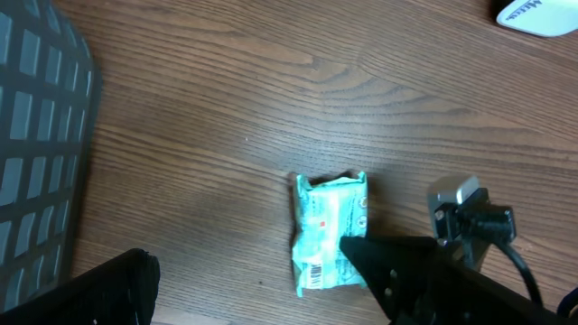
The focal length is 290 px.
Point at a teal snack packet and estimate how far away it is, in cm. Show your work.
Position in the image: (330, 202)
Opposite edges: (329, 181), (329, 287)
Size in the image = 287 - 181 = 106 px
Actual size ~ 10.8 cm
Distance from the camera = focal length * actual size / size in the image = 290 * 10.8 / 106 = 29.5 cm
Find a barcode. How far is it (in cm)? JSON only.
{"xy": [316, 267], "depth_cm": 28.9}
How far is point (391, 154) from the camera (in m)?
0.316
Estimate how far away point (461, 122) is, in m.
0.327
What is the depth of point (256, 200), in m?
0.299
